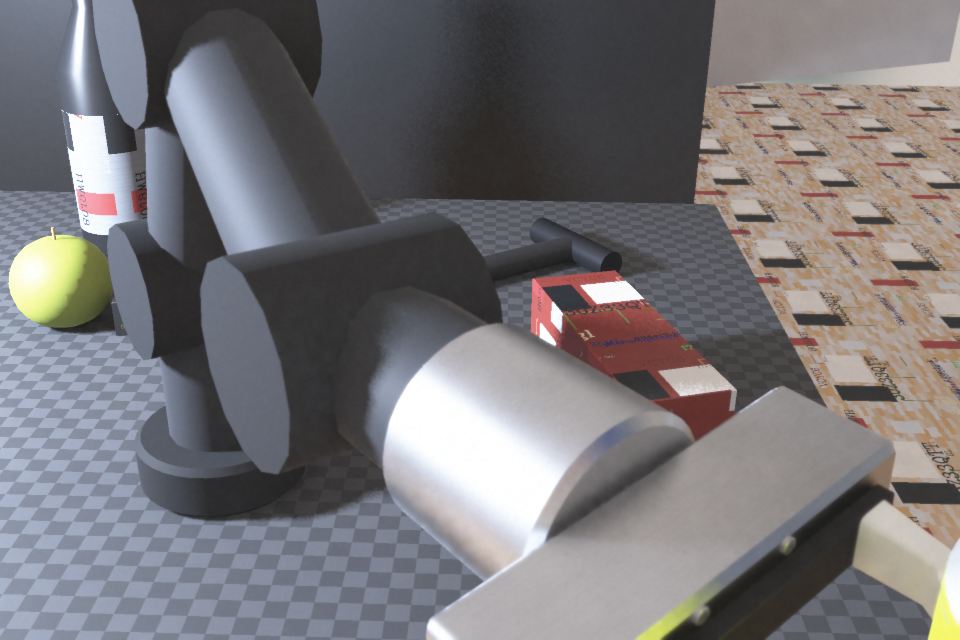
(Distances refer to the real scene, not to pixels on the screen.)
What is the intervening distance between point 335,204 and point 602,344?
0.323m

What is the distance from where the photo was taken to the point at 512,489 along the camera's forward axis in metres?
0.274

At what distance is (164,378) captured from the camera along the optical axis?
24.24 inches

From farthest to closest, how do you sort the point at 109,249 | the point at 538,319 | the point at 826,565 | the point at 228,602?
the point at 538,319
the point at 109,249
the point at 228,602
the point at 826,565

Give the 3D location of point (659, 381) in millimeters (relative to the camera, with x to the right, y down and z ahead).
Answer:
(111, 38, 632)

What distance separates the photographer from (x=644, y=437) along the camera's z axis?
0.280 meters

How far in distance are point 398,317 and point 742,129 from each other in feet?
14.125

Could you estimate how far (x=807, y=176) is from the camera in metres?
3.808

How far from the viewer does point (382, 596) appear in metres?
0.558

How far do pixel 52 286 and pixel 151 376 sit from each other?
116 mm

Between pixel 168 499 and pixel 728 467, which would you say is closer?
pixel 728 467

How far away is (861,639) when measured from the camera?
1.746ft

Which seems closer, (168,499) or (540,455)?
(540,455)

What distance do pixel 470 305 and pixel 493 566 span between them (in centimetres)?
11.2

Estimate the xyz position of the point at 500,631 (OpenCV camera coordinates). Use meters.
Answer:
(0.005, 0.073, 0.241)

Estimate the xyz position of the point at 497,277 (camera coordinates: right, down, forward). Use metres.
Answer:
(0.016, -0.039, 0.938)

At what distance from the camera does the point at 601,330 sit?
69.6 centimetres

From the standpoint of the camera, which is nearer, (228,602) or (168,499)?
(228,602)

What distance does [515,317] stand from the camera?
2.887 ft

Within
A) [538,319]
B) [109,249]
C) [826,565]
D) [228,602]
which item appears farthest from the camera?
[538,319]

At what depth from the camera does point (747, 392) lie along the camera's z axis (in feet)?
2.514

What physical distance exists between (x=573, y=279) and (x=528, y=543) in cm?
51.8

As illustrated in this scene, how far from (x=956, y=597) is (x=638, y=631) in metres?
0.077
